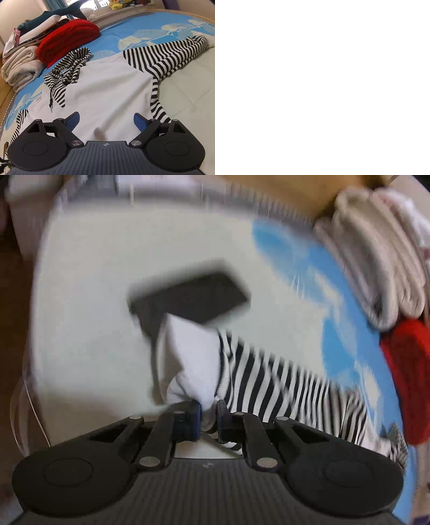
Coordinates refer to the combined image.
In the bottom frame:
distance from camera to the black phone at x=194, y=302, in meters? Roughly 0.248 m.
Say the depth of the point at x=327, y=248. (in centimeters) Approximately 69.6 cm.
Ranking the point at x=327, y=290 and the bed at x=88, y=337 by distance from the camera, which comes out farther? Farther: the point at x=327, y=290
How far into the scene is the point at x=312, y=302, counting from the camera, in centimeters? Somewhere near 40.4 cm.
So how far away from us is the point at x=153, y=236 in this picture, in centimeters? Maybe 26.5 cm.
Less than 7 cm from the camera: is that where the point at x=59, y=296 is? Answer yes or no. no
